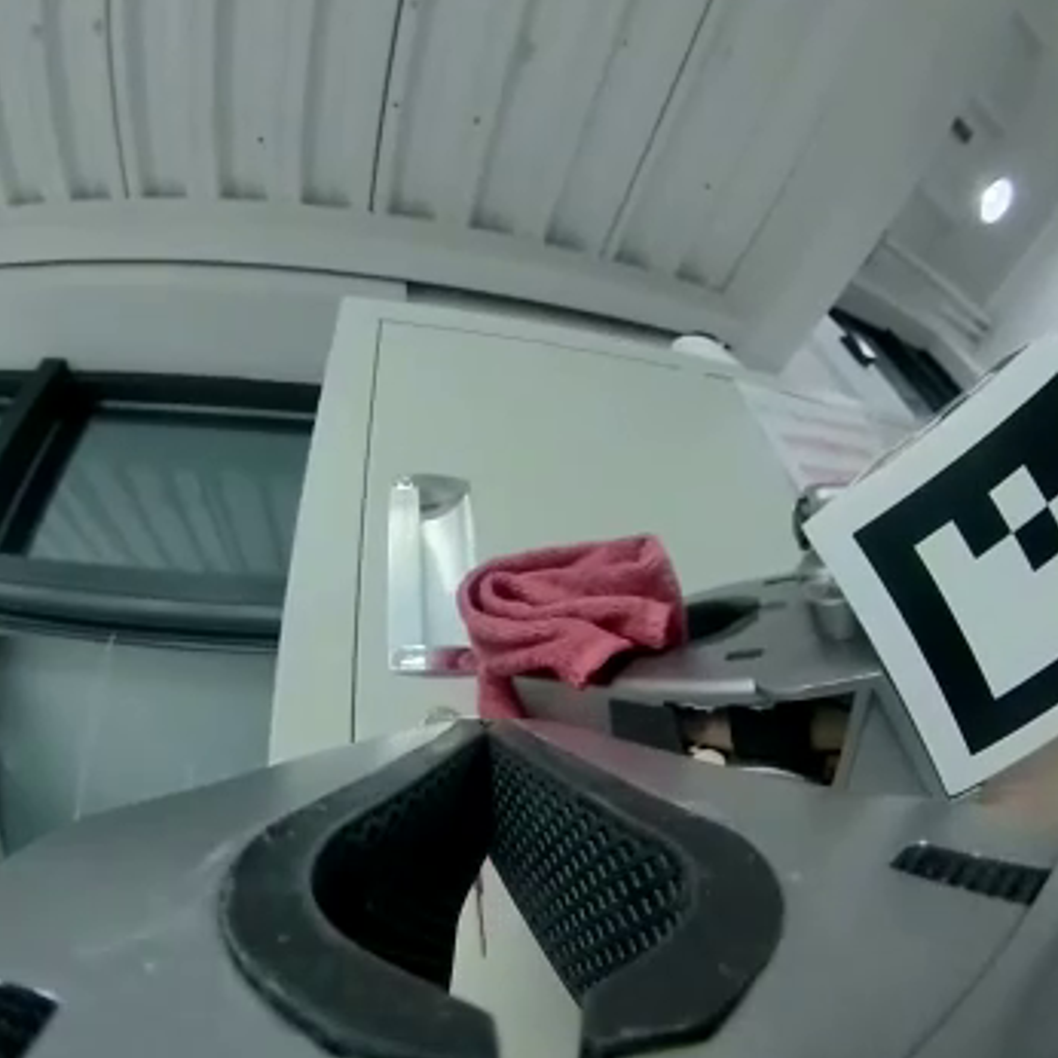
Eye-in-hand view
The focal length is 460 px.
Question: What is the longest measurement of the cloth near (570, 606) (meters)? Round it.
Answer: About 0.07 meters.

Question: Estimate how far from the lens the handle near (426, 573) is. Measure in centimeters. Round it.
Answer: Roughly 21 centimeters from the viewpoint.

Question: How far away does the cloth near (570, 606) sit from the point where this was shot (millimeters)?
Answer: Close to 141 millimeters.

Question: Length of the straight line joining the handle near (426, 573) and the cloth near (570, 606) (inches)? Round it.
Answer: Somewhere around 3 inches.

